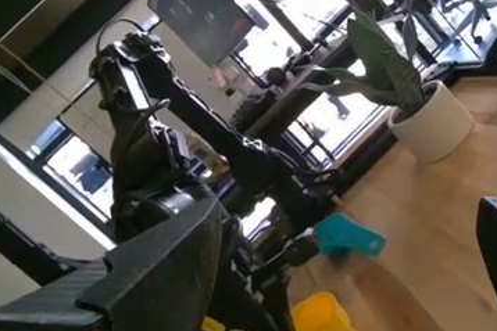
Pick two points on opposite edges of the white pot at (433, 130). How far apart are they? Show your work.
True size ≈ 9.2 cm
Opposite edges: (406, 146), (456, 100)
Size in the image = √((456 - 406)² + (146 - 100)²) = 68 px
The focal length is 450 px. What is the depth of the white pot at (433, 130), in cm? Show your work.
Distance = focal length × true size / size in the image = 450 × 9.2 / 68 = 60.9 cm
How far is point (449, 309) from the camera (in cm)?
39.6
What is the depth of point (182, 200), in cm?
42.6
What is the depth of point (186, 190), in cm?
45.0
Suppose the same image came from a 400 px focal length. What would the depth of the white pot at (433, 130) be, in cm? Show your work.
Distance = focal length × true size / size in the image = 400 × 9.2 / 68 = 54.1 cm
